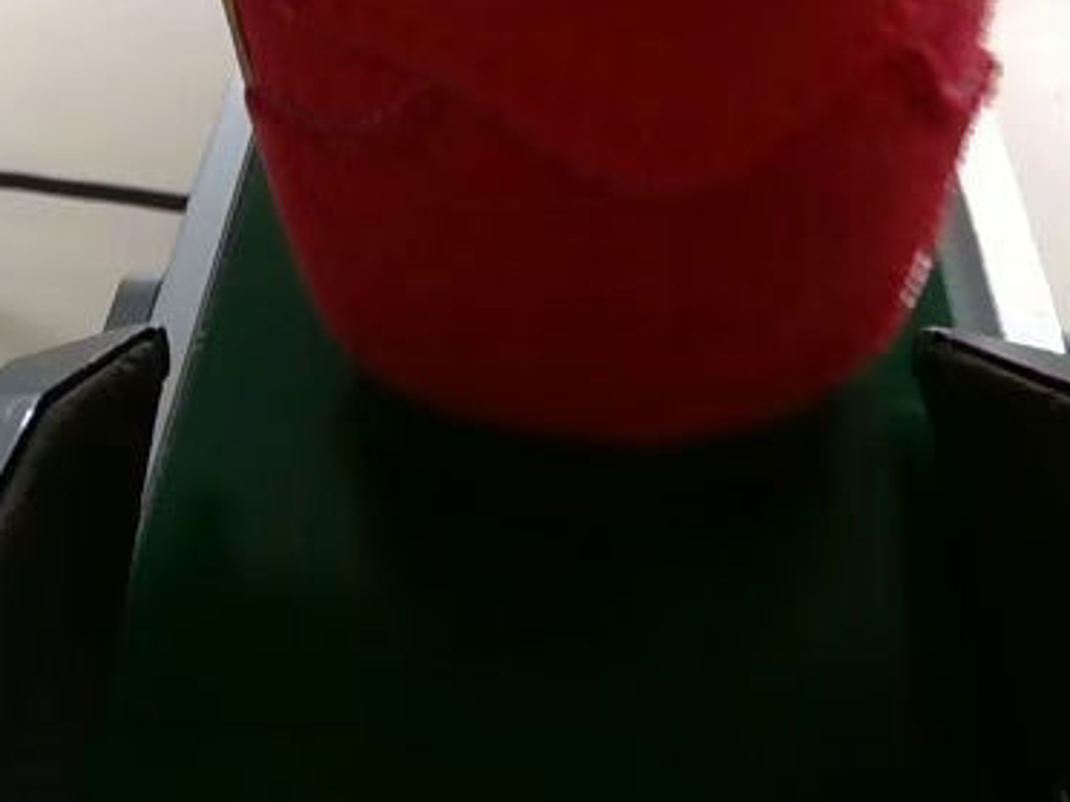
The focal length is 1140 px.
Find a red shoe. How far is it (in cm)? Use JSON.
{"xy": [614, 4], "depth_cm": 6.5}
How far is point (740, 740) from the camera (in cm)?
8.8
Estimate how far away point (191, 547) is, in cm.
10.0
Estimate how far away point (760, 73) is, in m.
0.068
